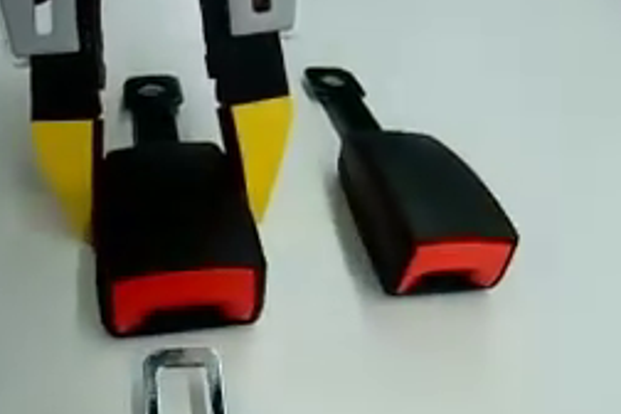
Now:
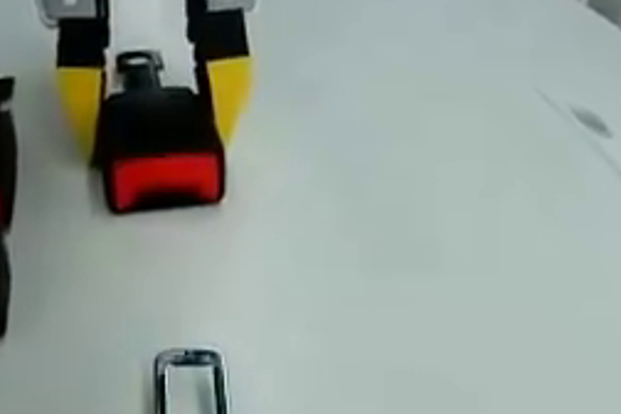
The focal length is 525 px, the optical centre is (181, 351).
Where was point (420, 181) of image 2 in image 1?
out of view
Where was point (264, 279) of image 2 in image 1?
[542, 384]
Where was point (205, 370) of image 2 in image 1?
moved
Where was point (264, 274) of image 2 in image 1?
[541, 377]
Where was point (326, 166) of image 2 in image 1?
[554, 237]
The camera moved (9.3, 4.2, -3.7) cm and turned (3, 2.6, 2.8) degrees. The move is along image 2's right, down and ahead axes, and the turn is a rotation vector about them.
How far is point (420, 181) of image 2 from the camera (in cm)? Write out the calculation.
Match in image 1: out of view, so can't triangulate
Estimated depth ≈ 24.7 cm
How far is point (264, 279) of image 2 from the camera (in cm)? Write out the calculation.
Match in image 1: (542, 384)
Lens distortion: too large to triangulate
Estimated depth ≈ 20.1 cm
